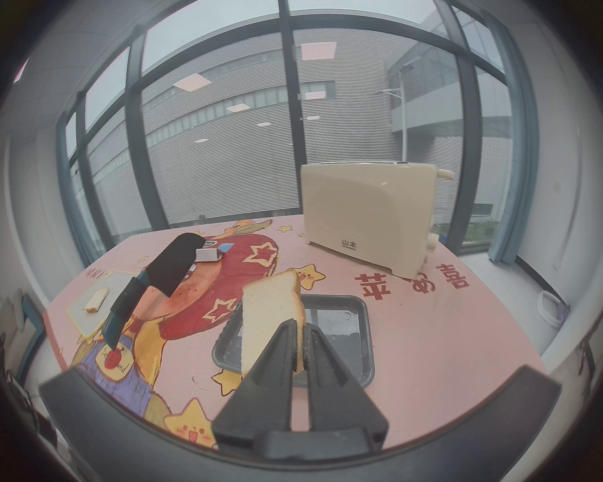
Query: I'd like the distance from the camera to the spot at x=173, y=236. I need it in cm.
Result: 50.5cm
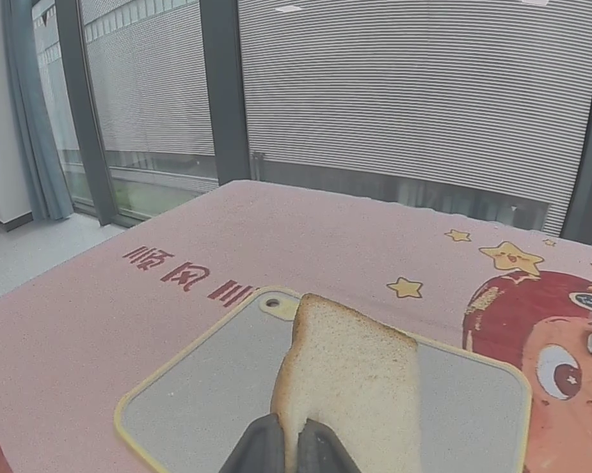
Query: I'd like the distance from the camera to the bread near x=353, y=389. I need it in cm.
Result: 10.3cm
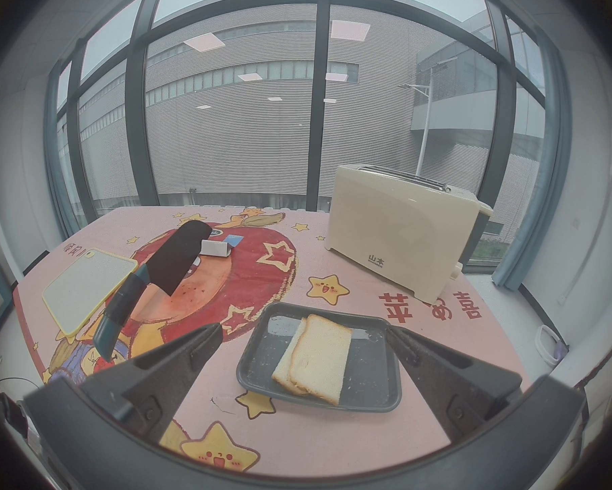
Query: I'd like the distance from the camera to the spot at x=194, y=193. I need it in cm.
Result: 128.9cm
